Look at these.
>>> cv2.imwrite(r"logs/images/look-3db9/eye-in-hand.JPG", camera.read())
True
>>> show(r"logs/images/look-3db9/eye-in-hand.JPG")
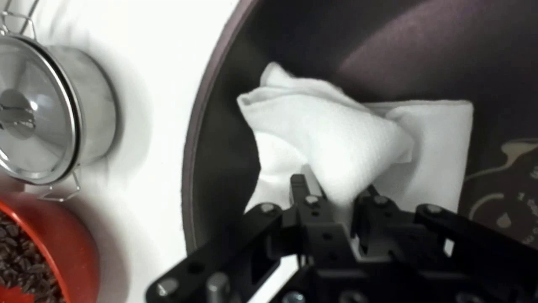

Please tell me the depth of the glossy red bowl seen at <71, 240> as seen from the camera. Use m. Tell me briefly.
The camera is 0.246 meters from the glossy red bowl seen at <71, 240>.
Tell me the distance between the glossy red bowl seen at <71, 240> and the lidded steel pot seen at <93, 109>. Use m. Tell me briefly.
Approximately 0.113 meters.
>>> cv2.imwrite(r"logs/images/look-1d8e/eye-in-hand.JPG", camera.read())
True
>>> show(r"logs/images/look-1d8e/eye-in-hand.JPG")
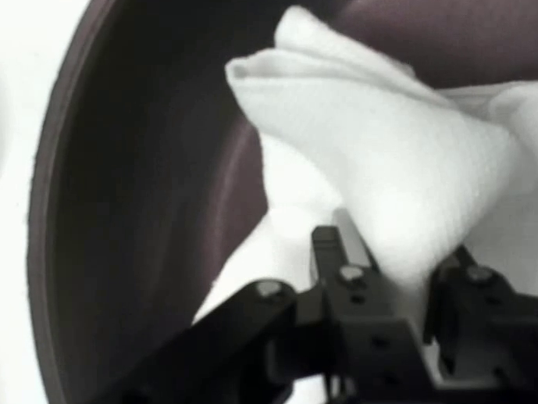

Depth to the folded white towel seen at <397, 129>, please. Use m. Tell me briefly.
That's 0.147 meters.
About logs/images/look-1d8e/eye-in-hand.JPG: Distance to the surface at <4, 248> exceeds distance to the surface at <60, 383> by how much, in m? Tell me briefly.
Depth difference is 0.084 meters.
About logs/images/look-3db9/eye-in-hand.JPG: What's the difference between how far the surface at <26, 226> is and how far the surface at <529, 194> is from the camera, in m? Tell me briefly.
Approximately 0.065 meters.
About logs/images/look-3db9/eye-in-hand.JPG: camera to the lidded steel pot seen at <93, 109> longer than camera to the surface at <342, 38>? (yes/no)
yes
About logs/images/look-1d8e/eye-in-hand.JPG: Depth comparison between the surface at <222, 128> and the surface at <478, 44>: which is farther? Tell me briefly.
The more distant is the surface at <222, 128>.
